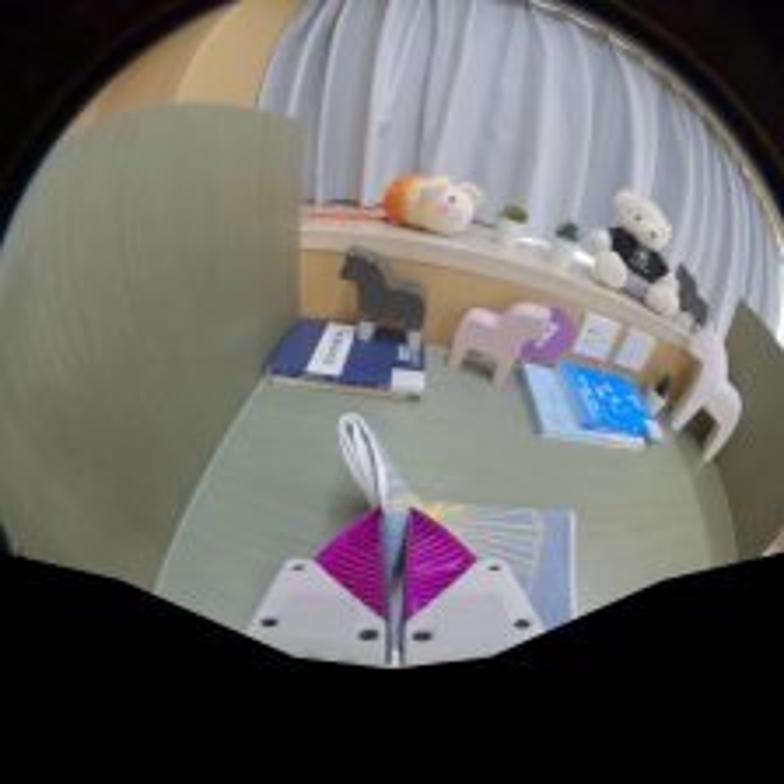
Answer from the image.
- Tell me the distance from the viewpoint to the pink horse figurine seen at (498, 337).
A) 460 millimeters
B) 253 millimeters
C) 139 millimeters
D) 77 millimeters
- A) 460 millimeters
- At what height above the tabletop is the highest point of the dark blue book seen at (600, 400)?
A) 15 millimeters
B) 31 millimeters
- B) 31 millimeters
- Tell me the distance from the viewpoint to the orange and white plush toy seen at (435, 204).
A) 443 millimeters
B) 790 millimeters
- A) 443 millimeters
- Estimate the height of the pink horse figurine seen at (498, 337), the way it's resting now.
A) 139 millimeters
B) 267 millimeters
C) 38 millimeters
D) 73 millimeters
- A) 139 millimeters
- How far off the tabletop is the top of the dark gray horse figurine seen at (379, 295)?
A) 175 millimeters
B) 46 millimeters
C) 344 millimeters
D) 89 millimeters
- A) 175 millimeters
